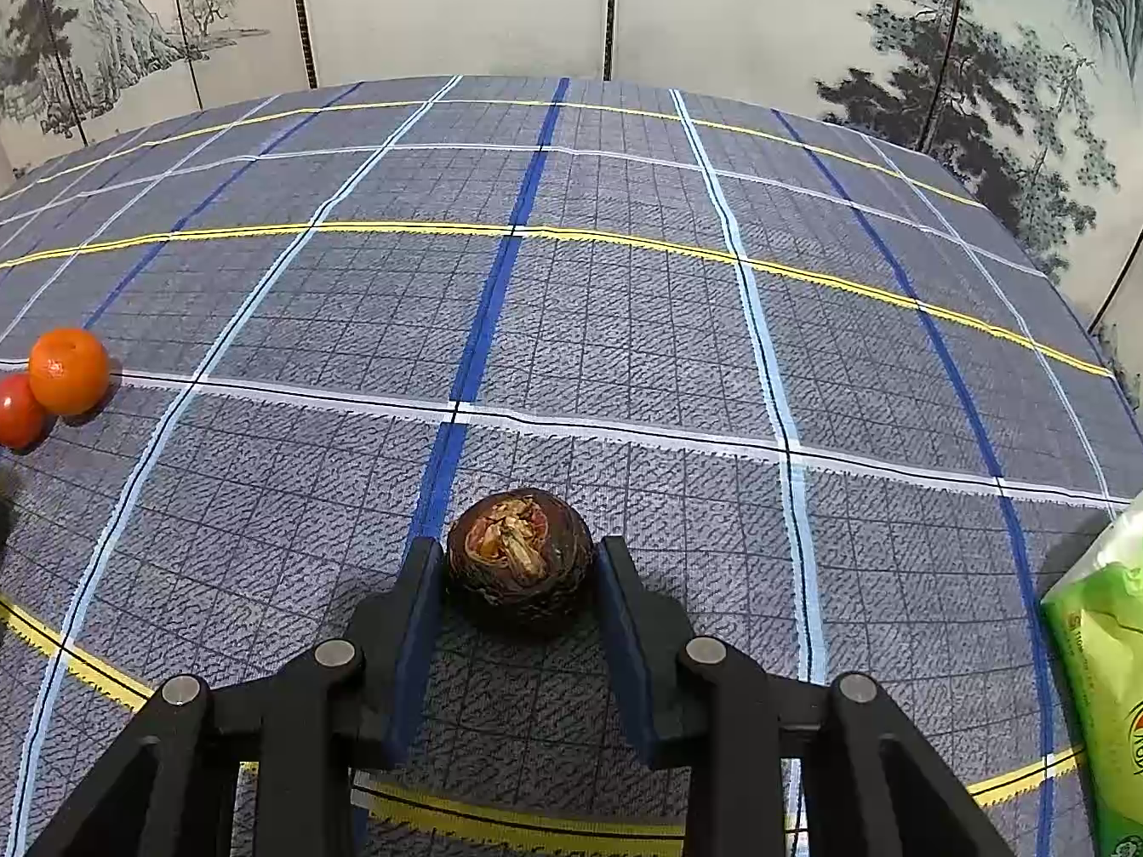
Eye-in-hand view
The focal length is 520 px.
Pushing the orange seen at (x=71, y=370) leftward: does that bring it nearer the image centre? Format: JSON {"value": "no"}
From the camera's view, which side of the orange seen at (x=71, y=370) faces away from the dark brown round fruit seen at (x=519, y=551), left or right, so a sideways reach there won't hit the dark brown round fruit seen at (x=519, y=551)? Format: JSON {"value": "left"}
